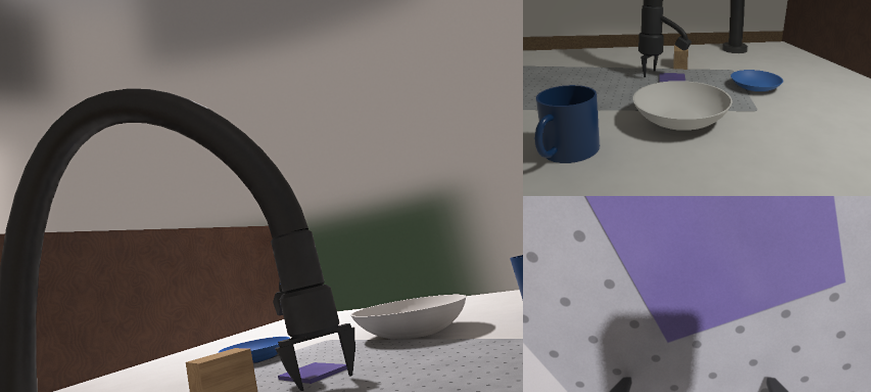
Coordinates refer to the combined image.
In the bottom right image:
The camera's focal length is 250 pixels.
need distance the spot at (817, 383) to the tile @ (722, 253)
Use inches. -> About 3.2 inches.
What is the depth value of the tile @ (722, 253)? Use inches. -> 3.3 inches, roughly.
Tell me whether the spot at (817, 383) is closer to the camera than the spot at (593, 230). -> no
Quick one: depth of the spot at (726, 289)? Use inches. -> Estimated at 3.5 inches.
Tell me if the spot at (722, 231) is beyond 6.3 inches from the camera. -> no
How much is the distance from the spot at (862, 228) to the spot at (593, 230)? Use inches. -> Just about 3.6 inches.
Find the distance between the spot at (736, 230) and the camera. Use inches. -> It's roughly 3.1 inches from the lens.
